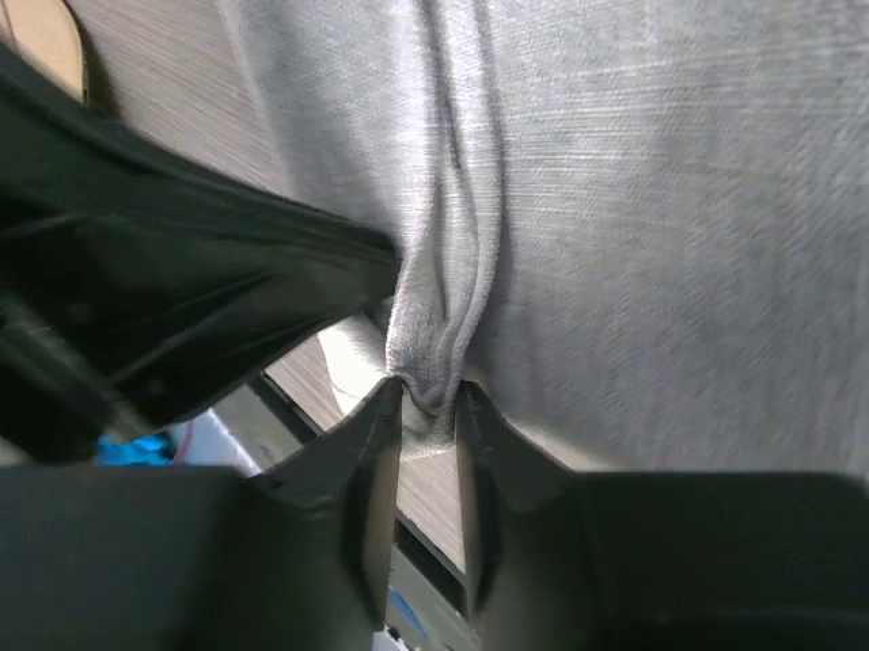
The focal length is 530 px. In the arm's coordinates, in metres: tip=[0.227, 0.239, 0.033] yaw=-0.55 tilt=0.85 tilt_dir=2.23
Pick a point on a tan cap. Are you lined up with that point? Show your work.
Tan cap: at (37, 27)
Going straight down, the gripper lands at: (471, 362)
Error right in the image ≈ -0.339 m
Error up in the image ≈ 0.065 m
Image right, in the arm's axes = (cos(yaw), sin(yaw)) = (cos(-0.55), sin(-0.55)) = (0.853, -0.523)
Image up, in the arm's axes = (-sin(yaw), cos(yaw)) = (0.523, 0.853)
Move = error right × image right + error up × image up = -0.339 × (0.853, -0.523) + 0.065 × (0.523, 0.853) = (-0.255, 0.233) m
Target = tip + move = (0.227, 0.239) + (-0.255, 0.233) = (-0.028, 0.472) m
Length of the move = √((-0.255)² + 0.233²) = 0.345 m
Lined up (within 0.02 m)? 0.345 ≥ 0.02, so no
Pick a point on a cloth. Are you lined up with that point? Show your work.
Cloth: at (617, 186)
Going straight down, the gripper lands at: (471, 362)
Error right in the image ≈ 0.038 m
Error up in the image ≈ 0.067 m
Image right, in the arm's axes = (cos(yaw), sin(yaw)) = (cos(-0.55), sin(-0.55)) = (0.853, -0.523)
Image up, in the arm's axes = (-sin(yaw), cos(yaw)) = (0.523, 0.853)
Move = error right × image right + error up × image up = 0.038 × (0.853, -0.523) + 0.067 × (0.523, 0.853) = (0.067, 0.037) m
Target = tip + move = (0.227, 0.239) + (0.067, 0.037) = (0.294, 0.276) m
Length of the move = √(0.067² + 0.037²) = 0.077 m
Lined up (within 0.02 m)? 0.077 ≥ 0.02, so no
